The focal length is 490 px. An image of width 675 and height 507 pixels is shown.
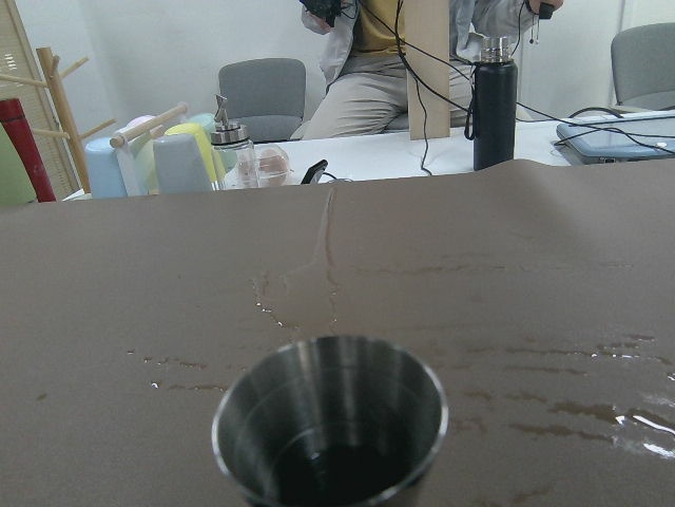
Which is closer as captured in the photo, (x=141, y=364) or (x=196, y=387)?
(x=196, y=387)

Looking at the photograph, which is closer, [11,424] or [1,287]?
[11,424]

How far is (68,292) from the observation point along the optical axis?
0.41 meters

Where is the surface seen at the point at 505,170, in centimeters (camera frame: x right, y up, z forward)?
(19.0, 9.7, 55.7)

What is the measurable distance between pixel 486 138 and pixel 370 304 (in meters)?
0.62

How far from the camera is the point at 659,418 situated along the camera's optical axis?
232 millimetres

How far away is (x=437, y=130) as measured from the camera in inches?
44.81

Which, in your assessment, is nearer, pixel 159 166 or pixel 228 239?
pixel 228 239

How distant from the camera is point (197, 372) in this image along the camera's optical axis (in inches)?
11.81

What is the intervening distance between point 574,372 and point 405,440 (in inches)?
7.55

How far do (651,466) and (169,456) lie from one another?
22.1 cm

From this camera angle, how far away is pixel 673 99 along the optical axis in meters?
1.83

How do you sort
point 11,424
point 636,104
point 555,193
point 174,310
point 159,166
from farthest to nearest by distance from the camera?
point 636,104, point 159,166, point 555,193, point 174,310, point 11,424

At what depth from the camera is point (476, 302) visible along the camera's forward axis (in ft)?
1.10

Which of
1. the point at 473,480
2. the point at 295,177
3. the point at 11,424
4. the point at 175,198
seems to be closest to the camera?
the point at 473,480

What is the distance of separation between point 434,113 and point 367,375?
1.09m

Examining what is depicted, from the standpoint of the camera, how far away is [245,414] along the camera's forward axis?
0.11 meters

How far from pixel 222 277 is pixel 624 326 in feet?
0.96

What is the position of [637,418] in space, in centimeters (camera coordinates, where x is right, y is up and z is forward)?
(14.3, -7.8, 23.4)

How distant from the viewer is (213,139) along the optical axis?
652mm

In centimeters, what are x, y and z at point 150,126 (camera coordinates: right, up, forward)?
(-27.8, 19.2, 72.5)

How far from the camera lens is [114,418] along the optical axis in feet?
0.89

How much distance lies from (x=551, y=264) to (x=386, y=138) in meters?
0.87
